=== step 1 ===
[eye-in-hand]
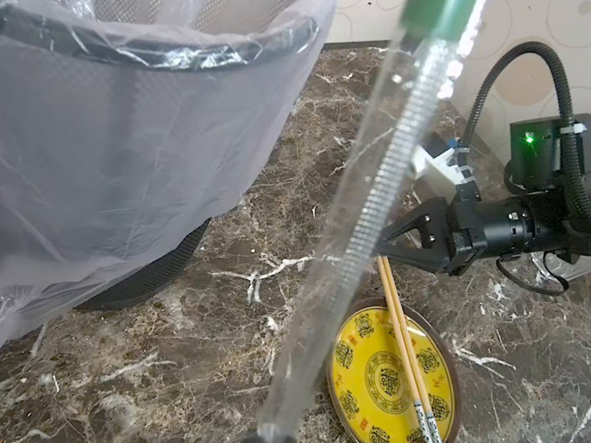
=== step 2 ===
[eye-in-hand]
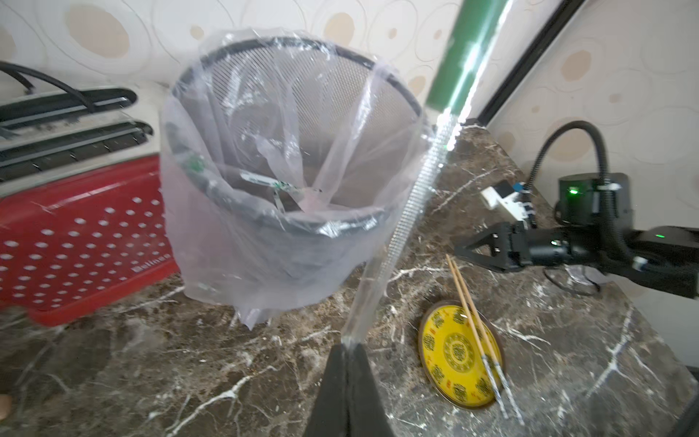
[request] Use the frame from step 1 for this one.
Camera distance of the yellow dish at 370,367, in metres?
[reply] 0.428 m.
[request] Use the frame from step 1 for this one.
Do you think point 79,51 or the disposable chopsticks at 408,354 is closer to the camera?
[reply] Point 79,51.
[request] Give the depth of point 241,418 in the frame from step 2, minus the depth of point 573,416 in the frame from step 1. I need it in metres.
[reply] -0.188 m.
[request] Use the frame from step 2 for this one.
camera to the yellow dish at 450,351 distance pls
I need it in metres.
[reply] 0.404 m.
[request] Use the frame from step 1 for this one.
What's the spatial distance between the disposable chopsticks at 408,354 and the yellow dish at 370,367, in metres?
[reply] 0.041 m.
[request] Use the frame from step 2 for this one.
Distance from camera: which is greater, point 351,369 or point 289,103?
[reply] Point 289,103.
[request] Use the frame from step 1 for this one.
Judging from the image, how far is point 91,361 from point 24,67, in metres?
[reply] 0.261 m.
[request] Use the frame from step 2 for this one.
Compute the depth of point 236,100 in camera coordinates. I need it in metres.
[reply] 0.271 m.
